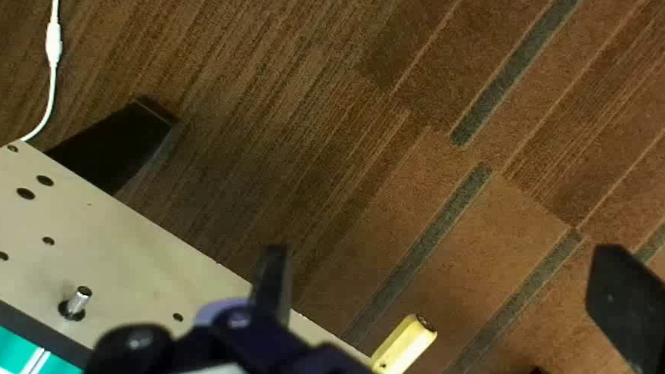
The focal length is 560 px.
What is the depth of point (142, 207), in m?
1.315
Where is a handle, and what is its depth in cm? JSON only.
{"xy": [404, 347], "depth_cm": 57.7}
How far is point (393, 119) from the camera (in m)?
1.252
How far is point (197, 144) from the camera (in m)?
1.265
